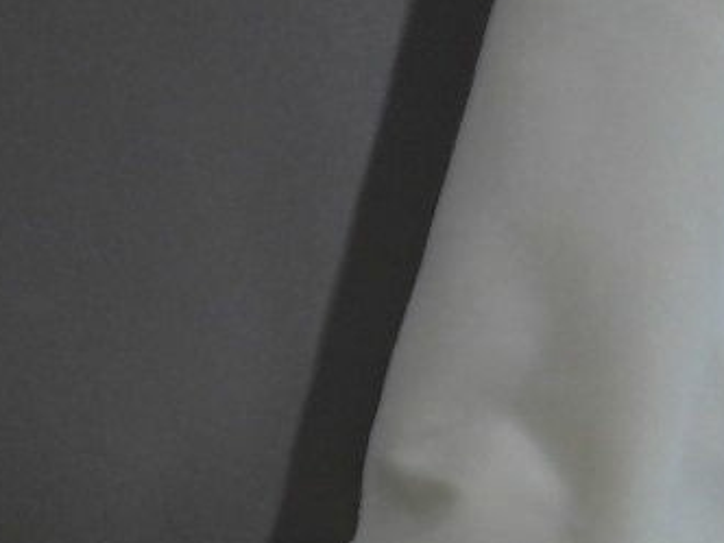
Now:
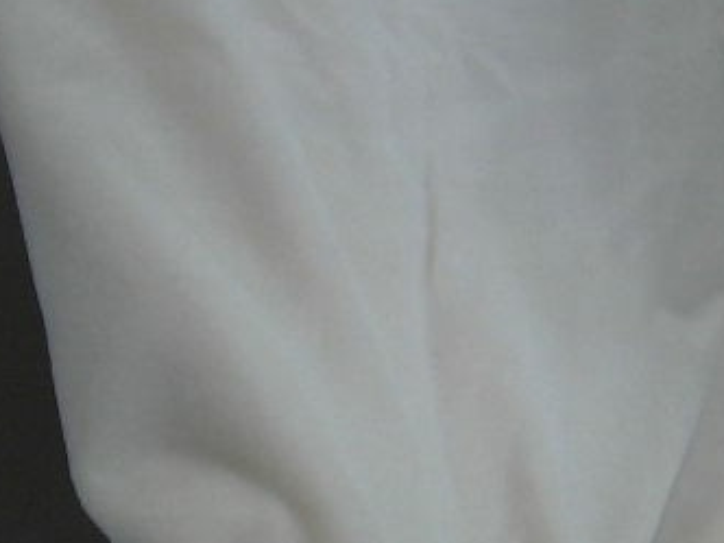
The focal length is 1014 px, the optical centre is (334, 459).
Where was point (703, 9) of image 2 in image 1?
out of view
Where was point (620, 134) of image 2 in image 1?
out of view
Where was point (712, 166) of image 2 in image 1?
out of view
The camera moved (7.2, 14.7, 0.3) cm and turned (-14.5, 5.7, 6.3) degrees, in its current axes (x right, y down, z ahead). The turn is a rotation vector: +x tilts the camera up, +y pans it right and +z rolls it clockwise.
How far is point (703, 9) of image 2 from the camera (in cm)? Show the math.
In image 1: out of view, so can't triangulate
Depth ~ 27.0 cm
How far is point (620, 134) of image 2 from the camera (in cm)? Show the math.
In image 1: out of view, so can't triangulate
Depth ~ 26.5 cm
